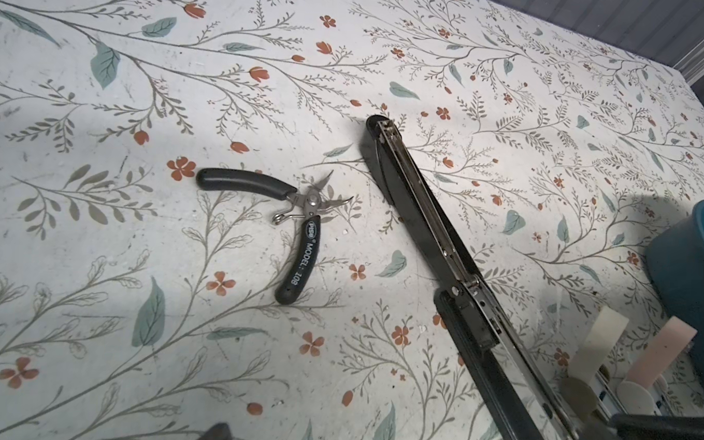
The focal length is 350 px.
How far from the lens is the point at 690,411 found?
250mm

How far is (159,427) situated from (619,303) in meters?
0.359

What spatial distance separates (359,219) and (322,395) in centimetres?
11.6

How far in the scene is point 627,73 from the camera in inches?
21.10

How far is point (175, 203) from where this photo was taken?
0.236 m

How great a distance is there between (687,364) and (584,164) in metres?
0.217

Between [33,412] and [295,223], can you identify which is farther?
[295,223]

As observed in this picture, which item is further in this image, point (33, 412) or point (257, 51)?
point (257, 51)

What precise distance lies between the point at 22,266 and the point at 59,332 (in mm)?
38

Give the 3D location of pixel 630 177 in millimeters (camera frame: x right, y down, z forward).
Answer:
(349, -51, 392)

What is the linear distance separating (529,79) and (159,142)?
412mm

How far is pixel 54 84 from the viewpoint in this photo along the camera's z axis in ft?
0.839

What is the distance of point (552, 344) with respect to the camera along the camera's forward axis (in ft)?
0.820

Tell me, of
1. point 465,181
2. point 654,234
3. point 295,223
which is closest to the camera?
point 295,223

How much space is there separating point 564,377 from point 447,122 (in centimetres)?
23.8

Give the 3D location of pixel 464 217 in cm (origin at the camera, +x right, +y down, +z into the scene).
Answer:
(9.8, -0.2, 29.0)

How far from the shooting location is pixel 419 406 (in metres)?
0.207

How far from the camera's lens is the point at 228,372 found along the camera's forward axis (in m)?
0.195

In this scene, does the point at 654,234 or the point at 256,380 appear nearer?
the point at 256,380

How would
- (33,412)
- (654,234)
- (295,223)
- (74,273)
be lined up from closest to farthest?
1. (33,412)
2. (74,273)
3. (295,223)
4. (654,234)

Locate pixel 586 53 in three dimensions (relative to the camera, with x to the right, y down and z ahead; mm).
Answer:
(374, -249, 520)

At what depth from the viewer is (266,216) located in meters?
0.245

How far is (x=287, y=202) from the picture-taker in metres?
0.254
